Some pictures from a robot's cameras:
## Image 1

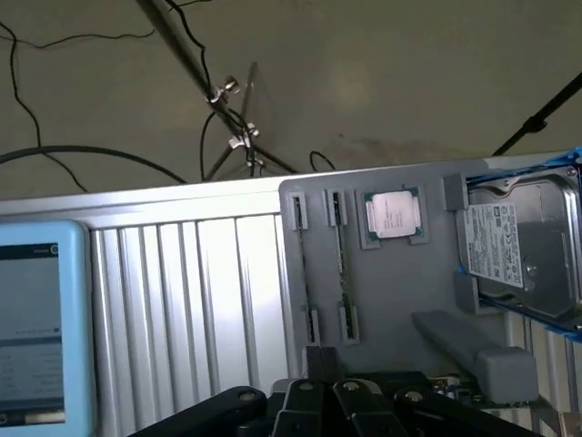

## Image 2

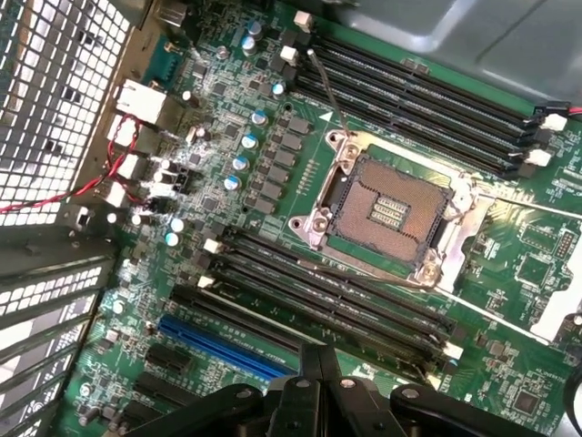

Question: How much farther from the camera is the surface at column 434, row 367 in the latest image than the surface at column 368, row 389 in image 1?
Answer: 0.095 m

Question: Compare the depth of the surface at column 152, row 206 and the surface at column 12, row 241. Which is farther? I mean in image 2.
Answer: the surface at column 152, row 206

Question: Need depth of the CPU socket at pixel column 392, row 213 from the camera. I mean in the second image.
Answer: 0.212 m

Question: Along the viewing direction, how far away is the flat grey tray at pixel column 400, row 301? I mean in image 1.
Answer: 0.350 m

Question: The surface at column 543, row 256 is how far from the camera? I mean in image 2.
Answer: 0.208 m

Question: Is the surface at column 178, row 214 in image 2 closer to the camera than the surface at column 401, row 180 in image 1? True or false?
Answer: true

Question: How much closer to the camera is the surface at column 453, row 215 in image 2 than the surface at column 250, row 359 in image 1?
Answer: 0.150 m

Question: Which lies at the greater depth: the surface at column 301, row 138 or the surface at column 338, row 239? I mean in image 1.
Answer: the surface at column 301, row 138

